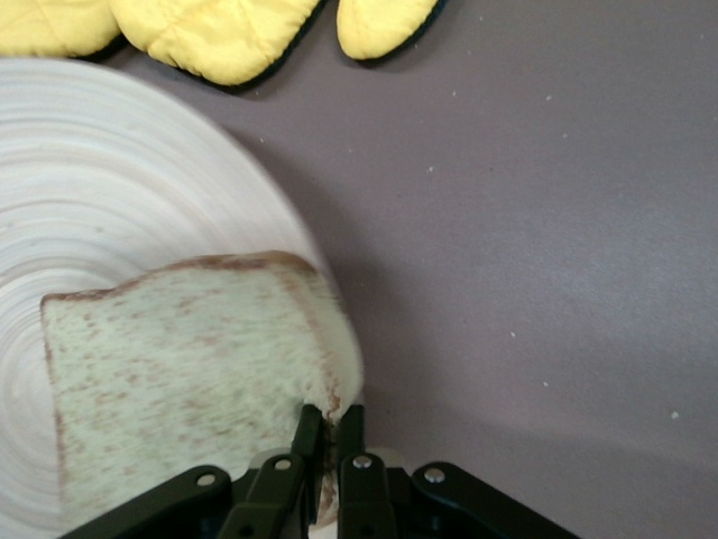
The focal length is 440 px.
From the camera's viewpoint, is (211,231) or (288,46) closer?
(211,231)

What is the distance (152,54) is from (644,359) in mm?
255

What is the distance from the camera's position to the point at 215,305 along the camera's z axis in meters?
0.152

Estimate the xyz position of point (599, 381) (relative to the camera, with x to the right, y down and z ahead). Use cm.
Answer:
(10.2, 4.7, 18.5)

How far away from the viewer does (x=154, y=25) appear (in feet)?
0.618

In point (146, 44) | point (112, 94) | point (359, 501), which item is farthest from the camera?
point (146, 44)

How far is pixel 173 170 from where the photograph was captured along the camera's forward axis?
177 millimetres

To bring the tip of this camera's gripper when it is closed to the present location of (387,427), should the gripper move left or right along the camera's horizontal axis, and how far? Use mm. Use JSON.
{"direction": "right", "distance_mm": 23}

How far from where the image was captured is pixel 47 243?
0.193m

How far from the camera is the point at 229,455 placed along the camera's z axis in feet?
0.512

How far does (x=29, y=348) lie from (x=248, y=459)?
0.419ft

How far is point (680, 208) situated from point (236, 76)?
0.200m

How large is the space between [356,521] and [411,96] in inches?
6.77

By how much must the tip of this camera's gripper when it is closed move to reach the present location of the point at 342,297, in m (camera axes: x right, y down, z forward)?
(0.002, -0.048, 0.036)

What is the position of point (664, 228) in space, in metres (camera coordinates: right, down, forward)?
(0.129, -0.018, 0.183)

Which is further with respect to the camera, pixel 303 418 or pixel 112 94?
pixel 112 94

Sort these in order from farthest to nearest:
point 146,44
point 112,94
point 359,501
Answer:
point 146,44, point 112,94, point 359,501

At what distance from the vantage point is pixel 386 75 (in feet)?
0.651

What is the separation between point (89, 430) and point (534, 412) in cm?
17.9

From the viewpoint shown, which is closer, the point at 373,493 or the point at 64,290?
the point at 373,493

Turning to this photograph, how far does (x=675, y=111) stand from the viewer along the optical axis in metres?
0.183

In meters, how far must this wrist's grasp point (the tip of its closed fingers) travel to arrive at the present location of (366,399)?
0.036

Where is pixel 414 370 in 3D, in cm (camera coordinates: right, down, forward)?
(2.4, 4.4, 19.5)

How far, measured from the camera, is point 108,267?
19.3 centimetres

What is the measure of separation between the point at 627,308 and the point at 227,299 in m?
0.164

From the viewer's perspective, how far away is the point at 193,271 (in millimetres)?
153

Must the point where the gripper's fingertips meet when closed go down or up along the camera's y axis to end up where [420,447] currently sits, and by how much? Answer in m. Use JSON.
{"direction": "down", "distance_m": 0.019}
